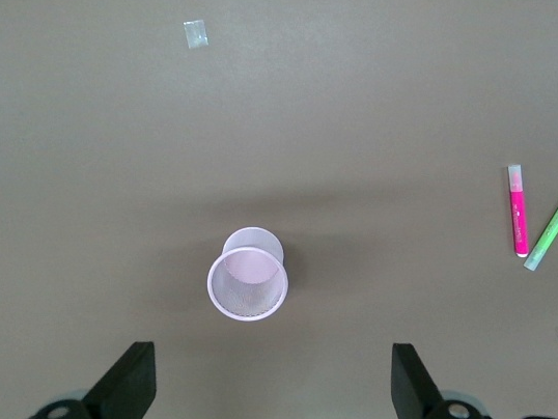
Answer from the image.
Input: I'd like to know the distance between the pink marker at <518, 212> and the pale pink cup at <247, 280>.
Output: About 377 millimetres, straight-line.
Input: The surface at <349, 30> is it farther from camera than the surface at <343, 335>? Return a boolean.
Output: False
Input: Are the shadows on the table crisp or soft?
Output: The shadows are soft and blurry-edged.
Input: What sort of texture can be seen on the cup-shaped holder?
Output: It has a fine mesh texture with tiny holes.
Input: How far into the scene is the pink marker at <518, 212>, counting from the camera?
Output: The depth is 526 millimetres.
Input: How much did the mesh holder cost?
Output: Can't tell from the photo.
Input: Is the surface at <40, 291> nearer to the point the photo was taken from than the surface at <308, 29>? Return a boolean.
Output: False
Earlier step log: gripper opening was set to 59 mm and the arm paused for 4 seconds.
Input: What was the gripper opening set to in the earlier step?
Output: The gripper opening was set to 59 mm.
